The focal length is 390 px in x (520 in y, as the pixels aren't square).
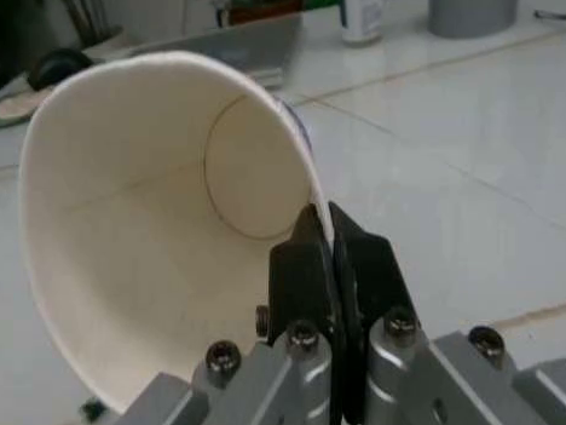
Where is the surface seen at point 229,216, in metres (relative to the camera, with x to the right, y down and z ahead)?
(-0.027, 0.001, 0.196)

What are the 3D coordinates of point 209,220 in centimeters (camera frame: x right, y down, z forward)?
(-3.6, 0.3, 19.3)

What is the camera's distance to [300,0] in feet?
6.50

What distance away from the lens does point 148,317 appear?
6.77 inches

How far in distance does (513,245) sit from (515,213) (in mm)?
25

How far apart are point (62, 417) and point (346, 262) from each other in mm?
198

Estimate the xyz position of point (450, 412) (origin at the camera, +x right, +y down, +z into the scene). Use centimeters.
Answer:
(3.1, 2.8, 7.3)

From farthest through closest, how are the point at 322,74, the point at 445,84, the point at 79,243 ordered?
the point at 322,74
the point at 445,84
the point at 79,243

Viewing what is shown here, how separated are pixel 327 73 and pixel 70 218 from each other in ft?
1.21

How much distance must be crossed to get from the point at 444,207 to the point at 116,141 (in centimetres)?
21.6

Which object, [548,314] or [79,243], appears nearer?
[79,243]

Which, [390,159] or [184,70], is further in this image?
[390,159]

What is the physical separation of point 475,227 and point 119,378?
0.22 metres

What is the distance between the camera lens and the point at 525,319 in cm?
20.5

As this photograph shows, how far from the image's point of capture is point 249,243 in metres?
0.20

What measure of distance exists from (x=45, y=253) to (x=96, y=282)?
22 millimetres

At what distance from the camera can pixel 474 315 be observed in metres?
0.21

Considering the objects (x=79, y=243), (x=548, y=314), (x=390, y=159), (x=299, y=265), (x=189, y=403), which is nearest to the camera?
(x=189, y=403)

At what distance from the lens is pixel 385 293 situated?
10.1 centimetres

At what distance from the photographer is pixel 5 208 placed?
16.20 inches

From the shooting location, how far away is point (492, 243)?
24.3cm

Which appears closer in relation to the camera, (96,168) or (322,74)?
(96,168)

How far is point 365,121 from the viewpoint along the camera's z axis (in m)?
0.38
